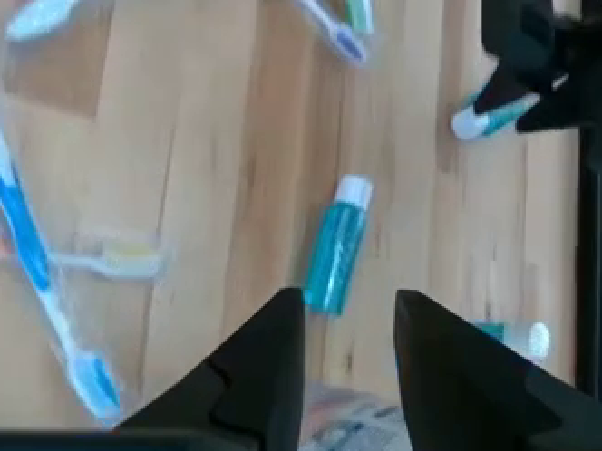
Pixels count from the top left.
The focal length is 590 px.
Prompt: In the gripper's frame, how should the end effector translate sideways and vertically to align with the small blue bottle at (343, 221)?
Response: 2.1 cm right / 8.1 cm down

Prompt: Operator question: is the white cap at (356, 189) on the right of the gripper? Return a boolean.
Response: true

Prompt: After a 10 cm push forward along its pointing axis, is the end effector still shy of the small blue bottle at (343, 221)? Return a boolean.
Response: true

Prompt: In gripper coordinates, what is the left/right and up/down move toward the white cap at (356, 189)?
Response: 3.0 cm right / 6.4 cm down

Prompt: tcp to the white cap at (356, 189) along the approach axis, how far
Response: 26.7 cm

